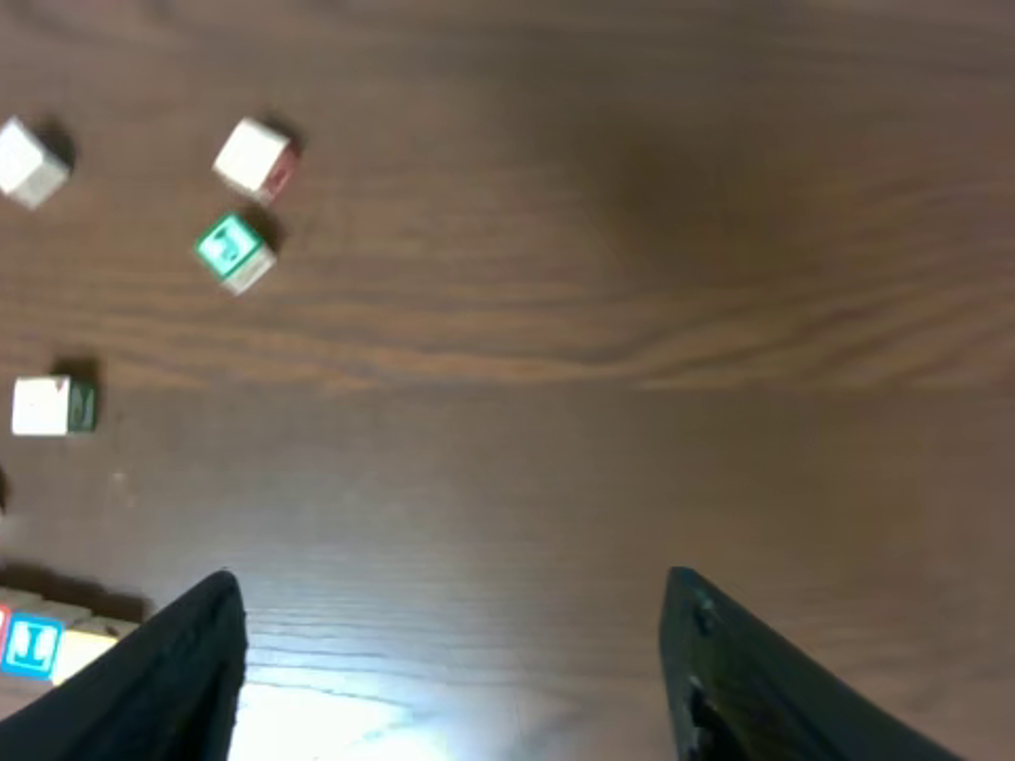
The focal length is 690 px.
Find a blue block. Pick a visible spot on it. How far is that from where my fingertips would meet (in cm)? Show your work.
Where the fingertips would meet: pixel (438, 629), depth ~ 9.5 cm
Blue block: pixel (34, 633), depth ~ 35.8 cm
Forward = object depth - fingertip depth = 35.8 - 9.5 = 26.3 cm
Right of the fingertips ~ -21.3 cm
Down from the fingertips ~ 10.0 cm
Distance = sqrt(forward**2 + right**2 + down**2) = sqrt(26.3**2 + (-21.3)**2 + 10.0**2) = 35.3 cm
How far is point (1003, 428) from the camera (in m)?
0.390
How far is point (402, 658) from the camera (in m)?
0.383
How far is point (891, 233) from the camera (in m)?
0.403
